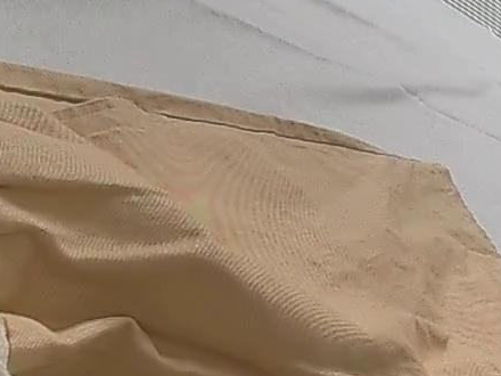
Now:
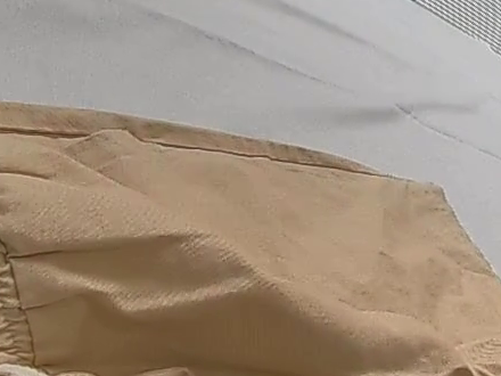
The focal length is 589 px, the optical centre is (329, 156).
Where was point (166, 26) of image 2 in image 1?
[172, 3]
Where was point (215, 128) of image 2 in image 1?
[221, 103]
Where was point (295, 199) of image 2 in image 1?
[300, 175]
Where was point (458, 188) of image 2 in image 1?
[462, 171]
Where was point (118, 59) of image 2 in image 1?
[124, 33]
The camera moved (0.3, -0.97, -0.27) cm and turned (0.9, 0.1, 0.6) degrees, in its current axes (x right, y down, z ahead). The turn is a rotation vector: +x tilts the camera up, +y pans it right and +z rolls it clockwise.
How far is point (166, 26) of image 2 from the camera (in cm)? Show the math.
Same point in image 1: (172, 3)
Lens distortion: too large to triangulate
Depth by eye ≈ 46.8 cm
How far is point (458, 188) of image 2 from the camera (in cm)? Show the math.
Same point in image 1: (462, 171)
Lens distortion: small
Without the rotation = (462, 171) rotated by (-0.9, -0.1, -0.6) degrees = (461, 179)
Parallax in y = 179 - 188 = -9 px, too small to triangulate
Depth by eye ≈ 60.0 cm
